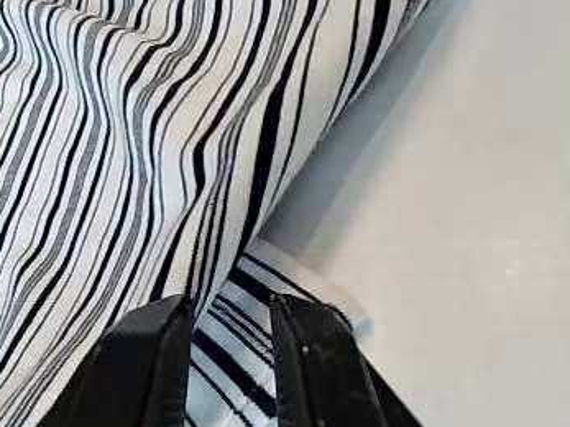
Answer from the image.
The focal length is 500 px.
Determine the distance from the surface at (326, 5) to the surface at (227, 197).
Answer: 7.0 centimeters
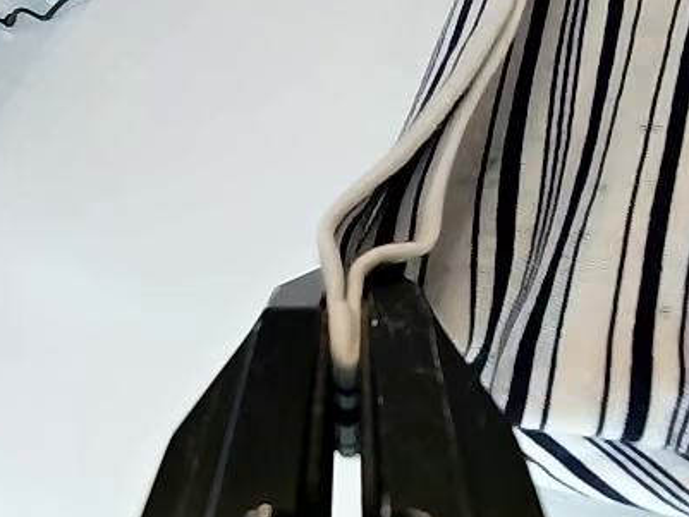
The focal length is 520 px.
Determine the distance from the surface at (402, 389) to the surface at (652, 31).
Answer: 12.7 centimeters
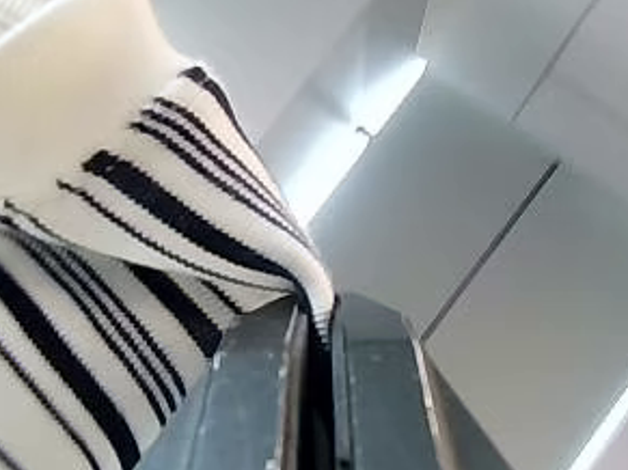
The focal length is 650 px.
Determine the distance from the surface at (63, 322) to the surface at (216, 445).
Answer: 4.8 centimeters
